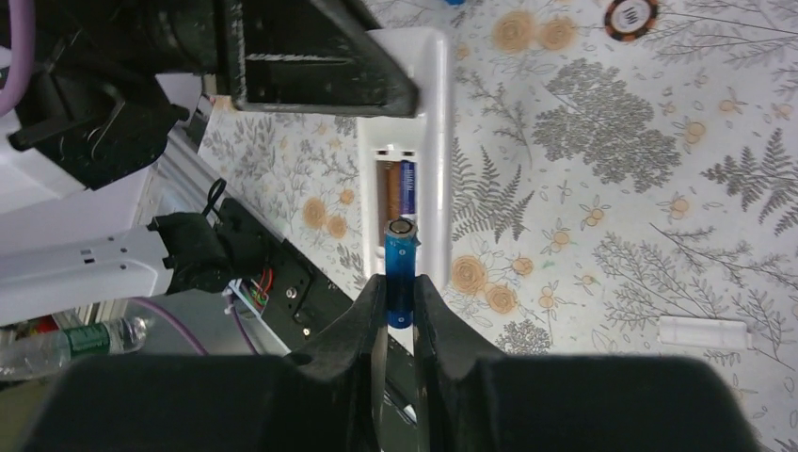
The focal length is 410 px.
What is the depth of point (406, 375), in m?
0.453
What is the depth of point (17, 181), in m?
0.242
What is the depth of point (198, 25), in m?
0.190
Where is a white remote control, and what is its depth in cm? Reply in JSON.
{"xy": [436, 113], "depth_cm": 18.4}
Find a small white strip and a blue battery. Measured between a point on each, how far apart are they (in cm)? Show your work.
Small white strip: pixel (700, 331), depth: about 31.7 cm
Blue battery: pixel (399, 259), depth: about 13.3 cm
Difference across the image: about 24.6 cm
Depth difference = 31.7 - 13.3 = 18.4 cm
Distance = sqrt(difference across the image^2 + depth difference^2) = sqrt(24.6^2 + 18.4^2) = 30.7 cm
